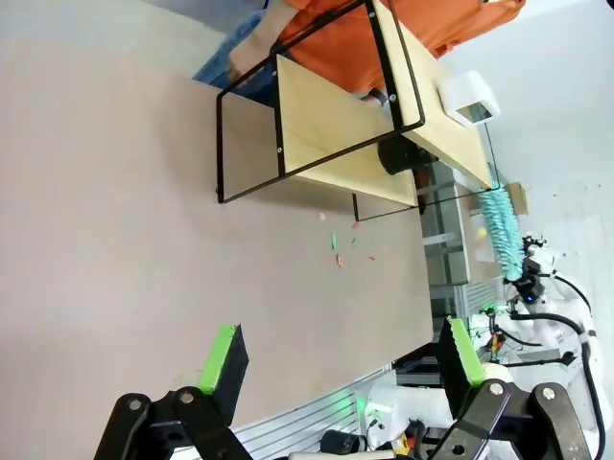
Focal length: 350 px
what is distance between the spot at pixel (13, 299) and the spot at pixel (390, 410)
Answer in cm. roughly 97.1 cm
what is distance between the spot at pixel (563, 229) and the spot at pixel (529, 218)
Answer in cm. roughly 39.9 cm
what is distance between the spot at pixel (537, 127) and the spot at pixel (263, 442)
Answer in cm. roughly 379.3 cm
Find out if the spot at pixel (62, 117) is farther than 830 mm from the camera no
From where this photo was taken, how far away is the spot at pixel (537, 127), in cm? roughly 301.0 cm
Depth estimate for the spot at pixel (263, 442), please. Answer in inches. roughly 27.4 in
